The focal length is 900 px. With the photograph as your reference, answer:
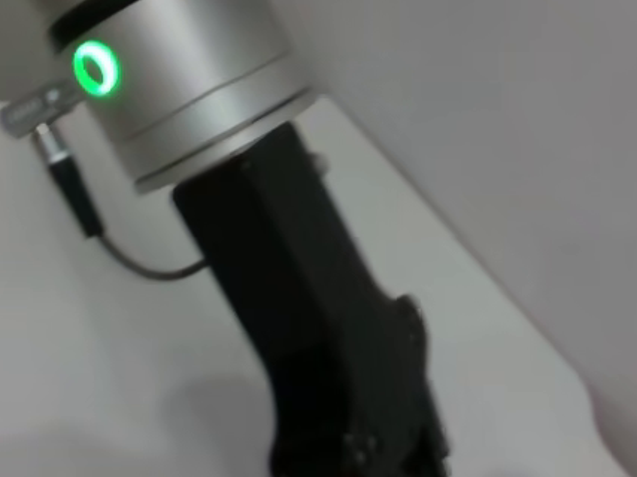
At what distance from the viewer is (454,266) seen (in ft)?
2.117

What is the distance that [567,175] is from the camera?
0.557 metres

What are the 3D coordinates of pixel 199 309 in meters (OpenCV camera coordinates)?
(-0.074, 0.044, 0.563)

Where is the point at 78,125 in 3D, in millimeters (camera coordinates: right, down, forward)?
(-187, -88, 706)

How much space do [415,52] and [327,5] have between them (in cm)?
13.7

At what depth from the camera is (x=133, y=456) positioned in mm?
463

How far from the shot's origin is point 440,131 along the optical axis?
669 millimetres

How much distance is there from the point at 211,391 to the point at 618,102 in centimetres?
28.2

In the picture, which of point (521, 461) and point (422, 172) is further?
point (422, 172)

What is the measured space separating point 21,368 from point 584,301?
334 millimetres

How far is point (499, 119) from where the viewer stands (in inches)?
23.87

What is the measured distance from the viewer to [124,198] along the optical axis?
0.639 metres

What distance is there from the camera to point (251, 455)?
478 millimetres

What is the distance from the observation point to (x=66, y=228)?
0.602 m

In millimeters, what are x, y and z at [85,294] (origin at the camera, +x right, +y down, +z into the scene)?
(-141, 34, 554)

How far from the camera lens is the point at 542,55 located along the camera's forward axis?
56.0cm

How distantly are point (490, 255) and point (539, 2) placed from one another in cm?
18.2

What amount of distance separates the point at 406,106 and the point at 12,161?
0.970 feet
